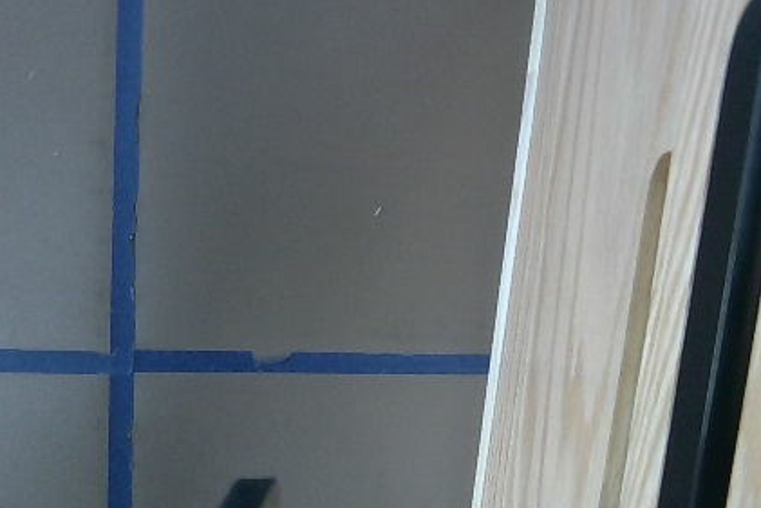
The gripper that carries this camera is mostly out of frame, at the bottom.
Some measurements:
How far should you strafe to line up with the handle (mm)? Digits only. Use signs: + is right.
=> 31
How far should you strafe to line up with the notch (mm)? Digits only. Count right as positive.
=> 35
how far do the fingers have to go forward to get to the notch
Answer in mm. Digits only.
=> 93
